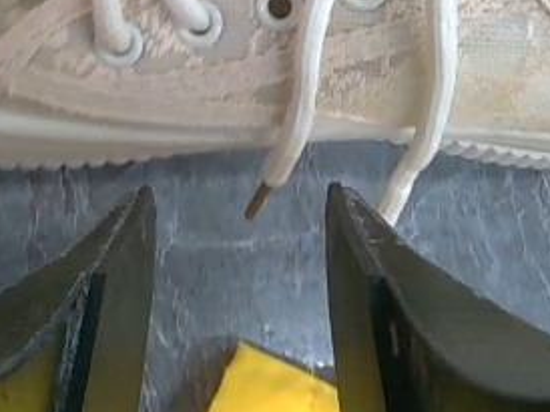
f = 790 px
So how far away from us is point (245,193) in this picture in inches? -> 8.1
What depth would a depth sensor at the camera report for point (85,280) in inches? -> 3.9
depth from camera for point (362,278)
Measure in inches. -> 4.2
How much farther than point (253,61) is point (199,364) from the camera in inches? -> 2.4
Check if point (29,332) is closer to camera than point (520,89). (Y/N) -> Y
